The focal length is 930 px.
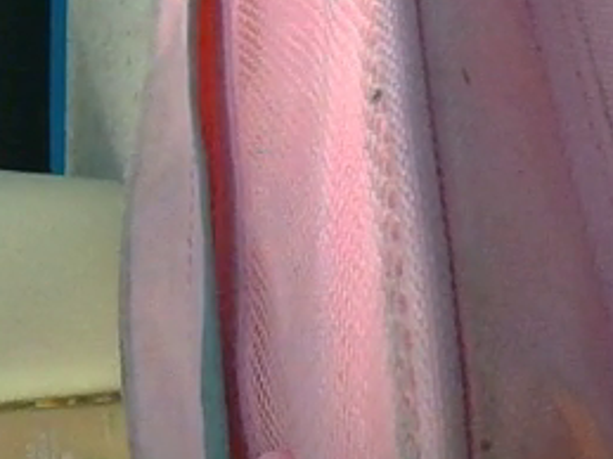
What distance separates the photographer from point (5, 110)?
69.5 cm

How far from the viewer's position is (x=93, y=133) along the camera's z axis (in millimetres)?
597

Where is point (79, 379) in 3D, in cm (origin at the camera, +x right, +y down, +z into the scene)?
(-11.7, 7.9, 50.5)

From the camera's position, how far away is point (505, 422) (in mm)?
92

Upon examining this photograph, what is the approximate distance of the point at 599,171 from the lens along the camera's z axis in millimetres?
116

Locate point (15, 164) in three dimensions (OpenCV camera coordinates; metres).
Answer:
(-0.205, -0.046, 0.701)

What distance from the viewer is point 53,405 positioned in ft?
1.671

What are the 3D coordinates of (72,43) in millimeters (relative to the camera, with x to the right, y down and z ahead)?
(-151, -122, 642)

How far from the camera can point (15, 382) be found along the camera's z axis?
0.488 m

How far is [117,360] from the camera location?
1.679ft

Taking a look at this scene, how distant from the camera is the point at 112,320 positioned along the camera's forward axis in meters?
0.513

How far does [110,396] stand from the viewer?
526 mm
